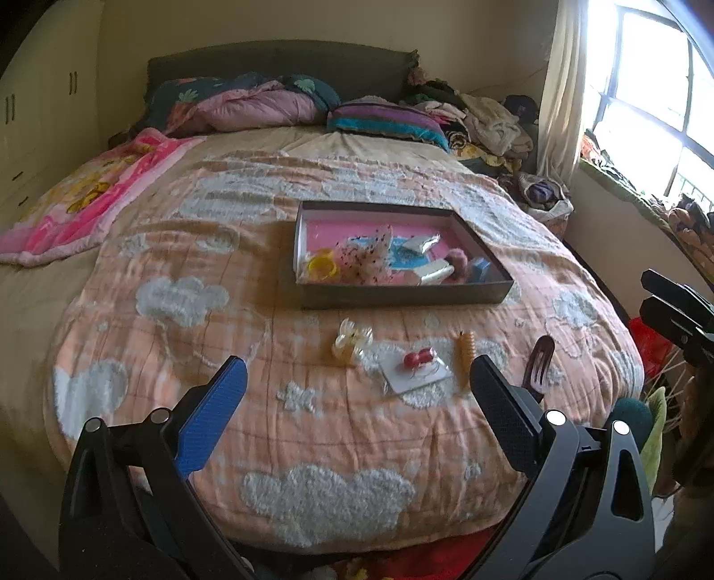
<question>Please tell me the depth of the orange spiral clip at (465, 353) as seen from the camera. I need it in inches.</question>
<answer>11.7</answer>
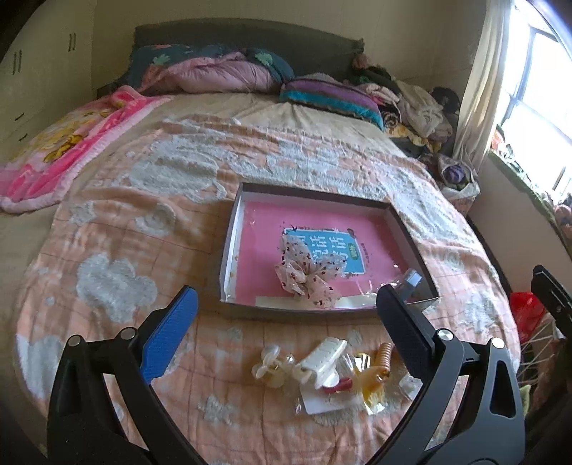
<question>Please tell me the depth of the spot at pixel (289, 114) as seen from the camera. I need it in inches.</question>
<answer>34.9</answer>
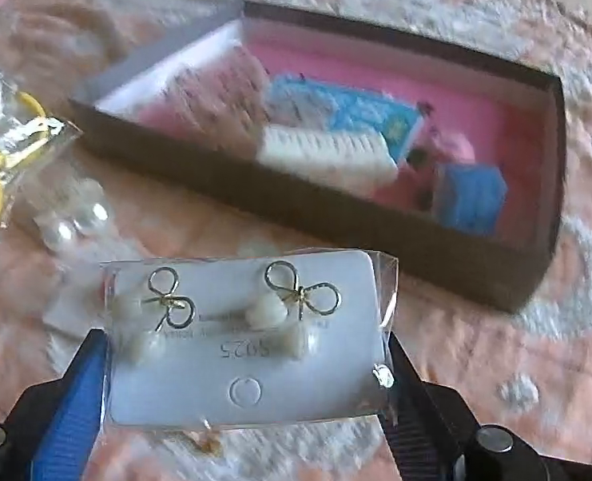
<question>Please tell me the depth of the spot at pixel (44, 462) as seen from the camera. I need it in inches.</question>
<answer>2.7</answer>
